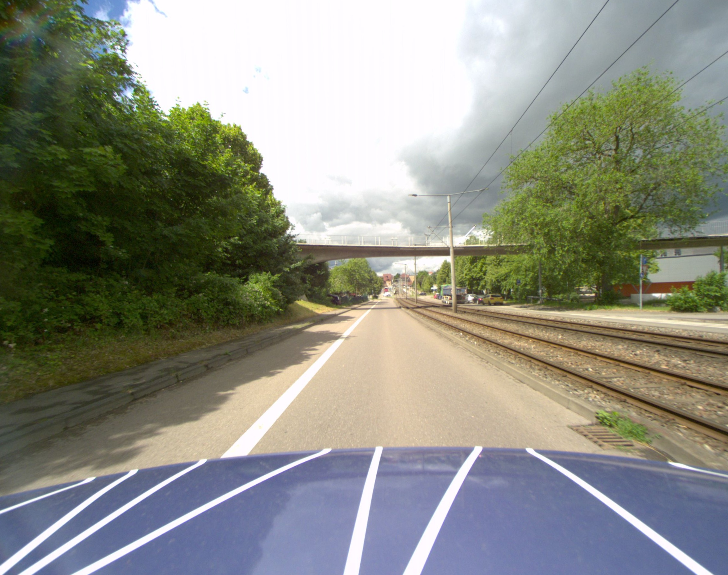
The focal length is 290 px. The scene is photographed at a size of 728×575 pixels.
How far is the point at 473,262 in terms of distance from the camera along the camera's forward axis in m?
54.0

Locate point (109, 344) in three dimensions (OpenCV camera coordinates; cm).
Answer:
(-606, 137, 732)

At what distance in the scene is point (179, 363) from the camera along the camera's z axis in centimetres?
761

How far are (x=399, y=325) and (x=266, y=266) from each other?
8421 millimetres

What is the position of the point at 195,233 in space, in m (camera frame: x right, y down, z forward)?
(-4.88, -1.55, 8.97)

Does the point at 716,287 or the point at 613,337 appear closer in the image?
the point at 613,337

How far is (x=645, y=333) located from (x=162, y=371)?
14644 mm

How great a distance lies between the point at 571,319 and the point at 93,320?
69.2ft

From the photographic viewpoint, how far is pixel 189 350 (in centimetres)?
891

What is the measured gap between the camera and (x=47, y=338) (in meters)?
6.14

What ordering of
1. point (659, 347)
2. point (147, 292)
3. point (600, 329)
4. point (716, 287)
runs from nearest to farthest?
point (659, 347)
point (147, 292)
point (600, 329)
point (716, 287)

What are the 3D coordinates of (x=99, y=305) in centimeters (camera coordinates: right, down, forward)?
(-608, 44, 714)

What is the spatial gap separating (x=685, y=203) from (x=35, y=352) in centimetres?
3181

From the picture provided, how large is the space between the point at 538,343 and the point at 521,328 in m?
4.61

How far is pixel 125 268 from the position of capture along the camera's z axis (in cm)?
958

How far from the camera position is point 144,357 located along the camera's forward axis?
7.53 meters

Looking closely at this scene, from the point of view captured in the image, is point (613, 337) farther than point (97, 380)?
Yes

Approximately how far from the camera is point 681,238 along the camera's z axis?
2436cm

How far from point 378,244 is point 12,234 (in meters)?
35.4

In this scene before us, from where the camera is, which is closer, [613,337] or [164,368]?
[164,368]

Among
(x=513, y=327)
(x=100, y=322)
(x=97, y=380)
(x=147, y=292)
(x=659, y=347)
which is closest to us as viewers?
(x=97, y=380)

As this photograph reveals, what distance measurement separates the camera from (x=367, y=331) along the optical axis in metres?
14.4

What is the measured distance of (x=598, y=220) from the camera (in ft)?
70.9
